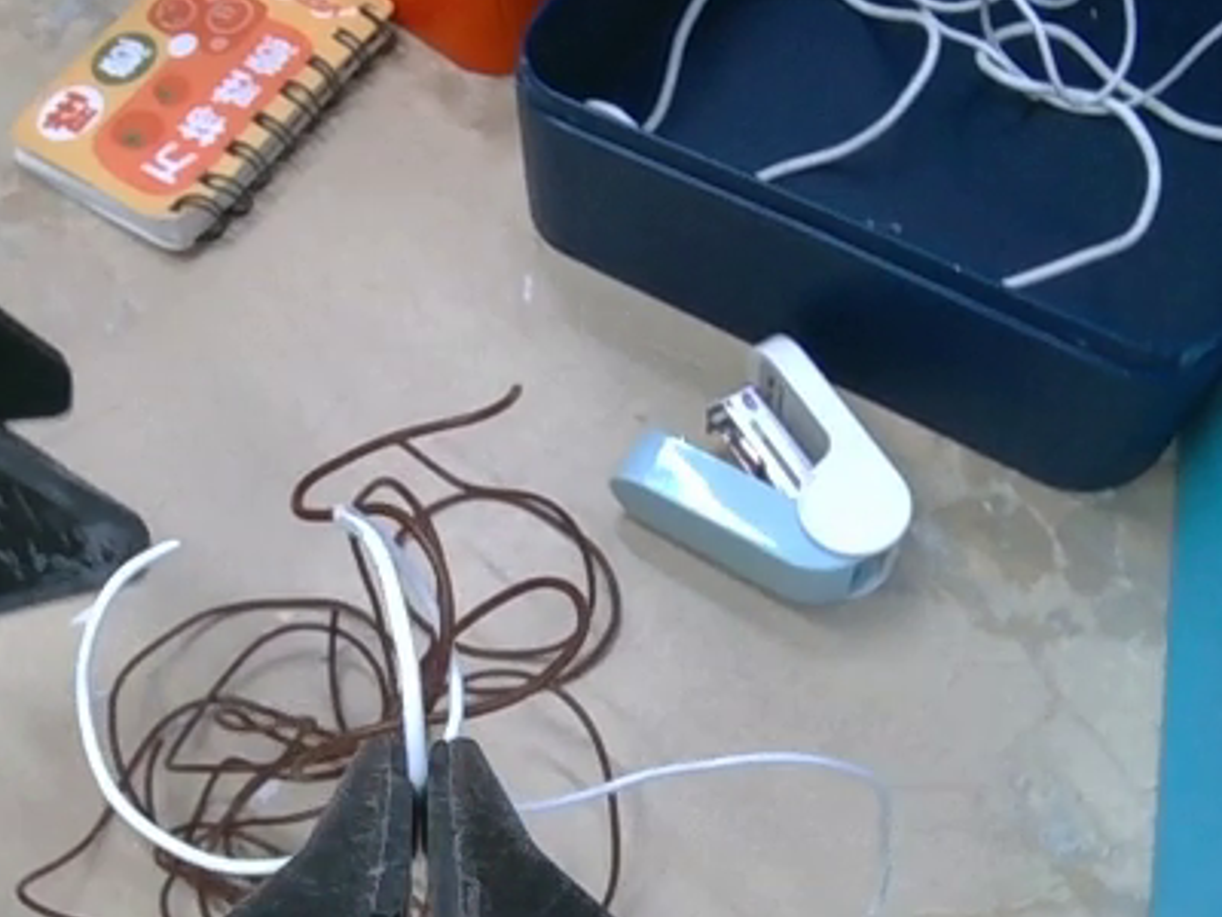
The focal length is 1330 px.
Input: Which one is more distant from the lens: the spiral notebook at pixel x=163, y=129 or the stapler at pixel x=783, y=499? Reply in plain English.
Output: Given the spiral notebook at pixel x=163, y=129 and the stapler at pixel x=783, y=499, the farther one from the lens is the spiral notebook.
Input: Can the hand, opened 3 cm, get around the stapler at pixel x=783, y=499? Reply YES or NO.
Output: NO
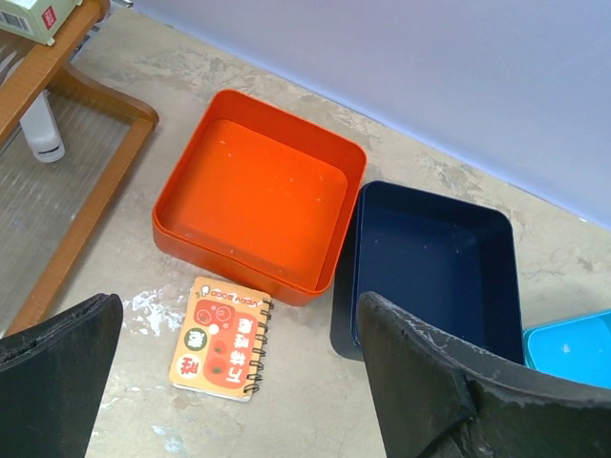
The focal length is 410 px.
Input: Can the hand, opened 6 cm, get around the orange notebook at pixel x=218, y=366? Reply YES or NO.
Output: NO
